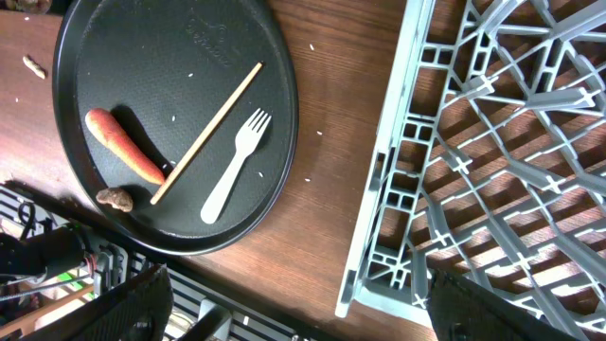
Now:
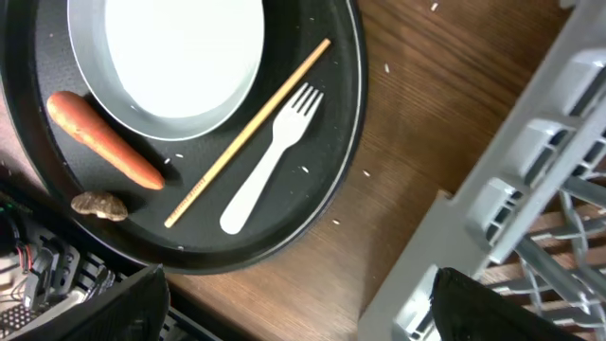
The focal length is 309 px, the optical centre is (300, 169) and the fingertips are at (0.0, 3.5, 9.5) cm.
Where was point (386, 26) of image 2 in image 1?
[303, 16]
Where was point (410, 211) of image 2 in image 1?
[361, 155]
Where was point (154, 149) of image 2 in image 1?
[156, 152]
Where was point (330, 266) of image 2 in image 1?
[313, 219]
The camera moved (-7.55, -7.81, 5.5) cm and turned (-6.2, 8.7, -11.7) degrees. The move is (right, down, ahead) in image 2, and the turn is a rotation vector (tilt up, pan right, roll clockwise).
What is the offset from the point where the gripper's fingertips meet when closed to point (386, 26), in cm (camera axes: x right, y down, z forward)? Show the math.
Same point in image 1: (303, 16)
Lens distortion: small
With the camera's turn undone = (303, 16) rotated by (6.2, -8.7, 11.7) degrees = (292, -29)
Shift in x = 292 - 386 = -94 px
Pixels from centre = 292 - 300 = -8 px
Depth = (focal length * move right - pixels from centre * move ahead) / shift = (309 * (-7.55) - (-8) * 5.5) / (-94) = (-2332.95 - (-44)) / (-94) = -2288.95 / (-94) = 24.4 cm
Right of the camera ~ 6.9 cm
Down from the camera ~ -11.5 cm
From the fingertips = (right, down, depth) - fingertips = (6.9, -11.5, 24.4) - (0.0, 3.5, 9.5) = (6.9, -15.0, 14.9) cm
Between the fingers? no
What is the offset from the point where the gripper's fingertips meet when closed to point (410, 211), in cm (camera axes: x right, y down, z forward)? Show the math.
Same point in image 1: (361, 155)
Lens distortion: small
With the camera's turn undone = (361, 155) rotated by (6.2, -8.7, 11.7) degrees = (319, 130)
Shift in x = 319 - 410 = -91 px
Pixels from centre = 319 - 300 = 19 px
Depth = (focal length * move right - pixels from centre * move ahead) / shift = (309 * (-7.55) - 19 * 5.5) / (-91) = (-2332.95 - 104.5) / (-91) = -2437.45 / (-91) = 26.8 cm
Right of the camera = (x - centre x) * depth / focal length = (410 - 300) * 26.8 / 309 = 9.5 cm
Down from the camera = (y - centre y) * depth / focal length = (211 - 169) * 26.8 / 309 = 3.6 cm
From the fingertips = (right, down, depth) - fingertips = (9.5, 3.6, 26.8) - (0.0, 3.5, 9.5) = (9.5, 0.1, 17.3) cm
Between the fingers? no
